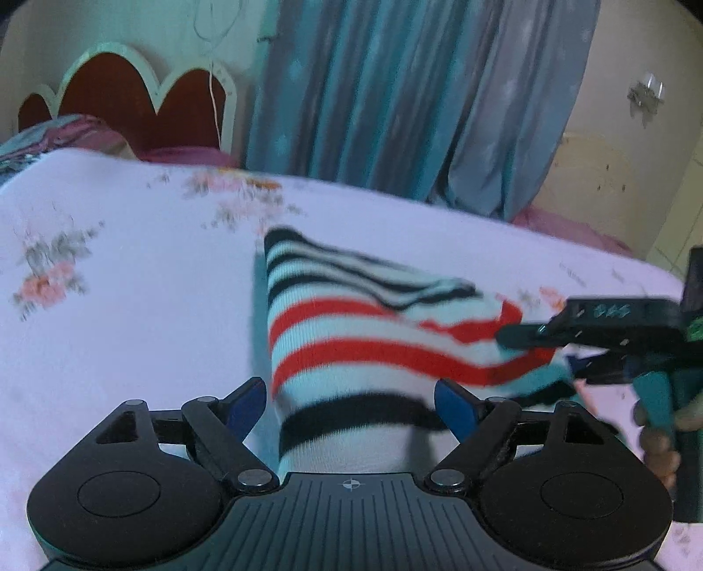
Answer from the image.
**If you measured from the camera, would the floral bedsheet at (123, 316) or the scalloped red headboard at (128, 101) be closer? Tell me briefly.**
The floral bedsheet is the nearer one.

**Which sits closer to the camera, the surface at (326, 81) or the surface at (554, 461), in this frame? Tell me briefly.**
It's the surface at (554, 461).

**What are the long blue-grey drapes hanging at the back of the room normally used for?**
Covering a window or doorway

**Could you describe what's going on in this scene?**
A black gripper with blue pads is in the foreground, in front of some striped cloth lying on a bed with a pale floral sheet. At the right, a hand is near a second black gripping device that reaches toward the cloth. A scalloped headboard, blue-grey curtains and a plain wall are in the background.

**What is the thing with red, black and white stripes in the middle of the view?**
It is a striped piece of fabric that looks like a knitted garment.

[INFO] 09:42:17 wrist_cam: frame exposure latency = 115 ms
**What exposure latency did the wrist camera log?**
The wrist camera logged a frame exposure latency of 115 ms.

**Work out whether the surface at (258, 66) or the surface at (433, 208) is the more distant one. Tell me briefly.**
The surface at (258, 66) is the farther one.

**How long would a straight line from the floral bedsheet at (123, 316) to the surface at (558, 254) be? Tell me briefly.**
Estimated: 67.3 centimetres.

